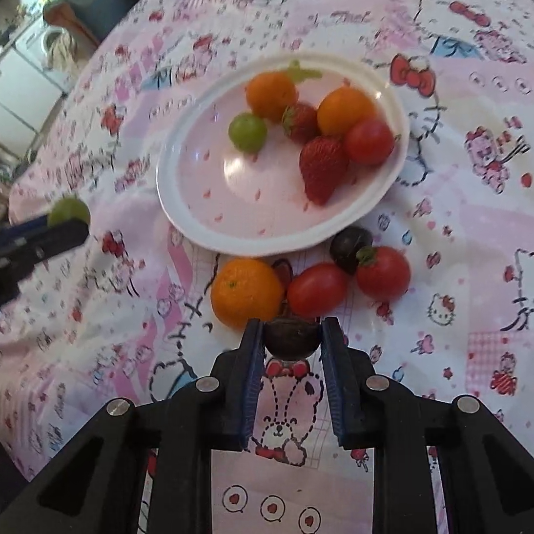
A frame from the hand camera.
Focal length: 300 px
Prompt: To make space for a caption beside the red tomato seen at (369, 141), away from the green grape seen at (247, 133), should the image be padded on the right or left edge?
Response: right

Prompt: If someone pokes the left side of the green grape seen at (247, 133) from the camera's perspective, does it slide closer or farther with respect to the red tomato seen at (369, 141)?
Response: closer

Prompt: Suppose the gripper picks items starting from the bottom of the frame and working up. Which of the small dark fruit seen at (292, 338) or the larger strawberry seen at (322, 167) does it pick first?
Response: the small dark fruit

